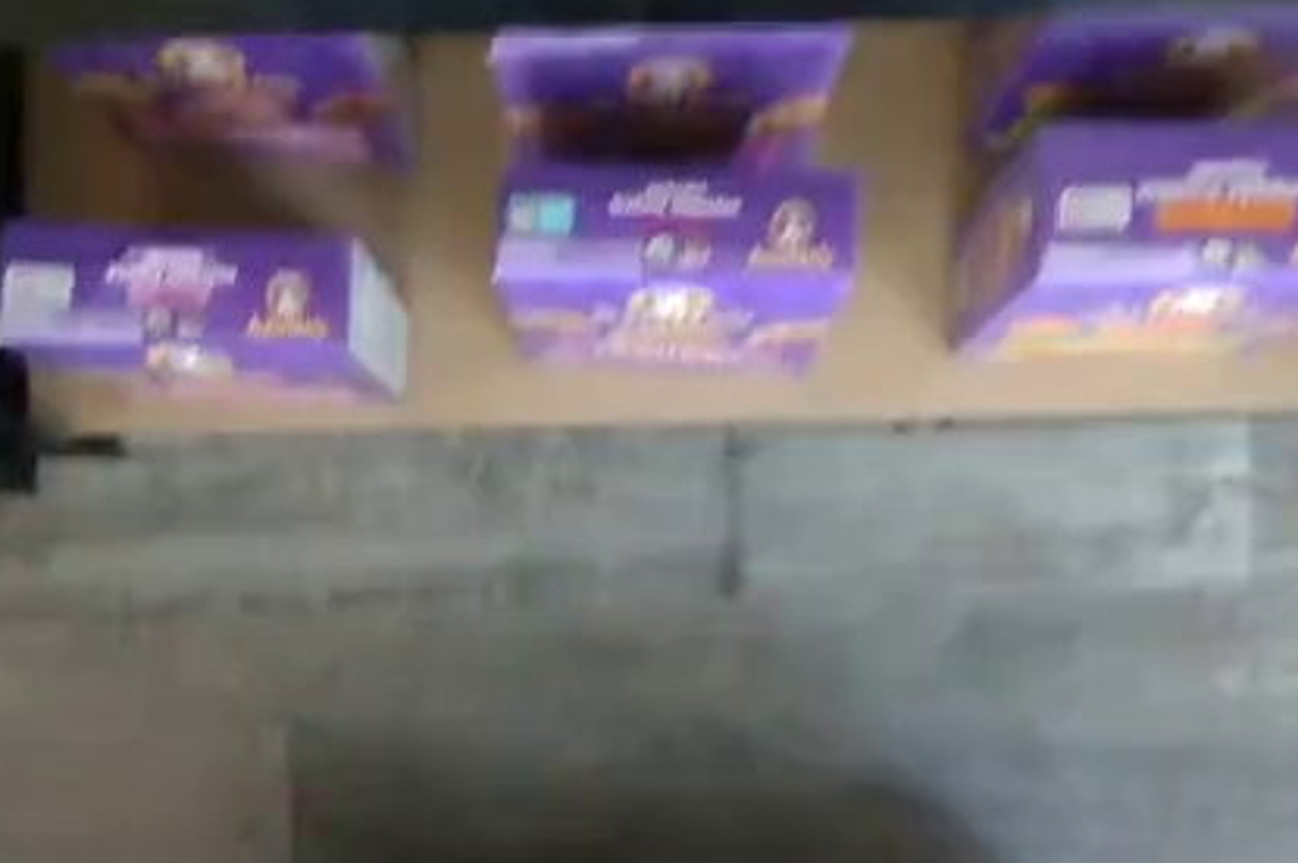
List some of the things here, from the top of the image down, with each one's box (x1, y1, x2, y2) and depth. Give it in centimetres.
purple box: [491, 25, 851, 166]; 79.2 cm
purple box: [53, 34, 410, 166]; 82.8 cm
purple box: [494, 166, 860, 372]; 73.5 cm

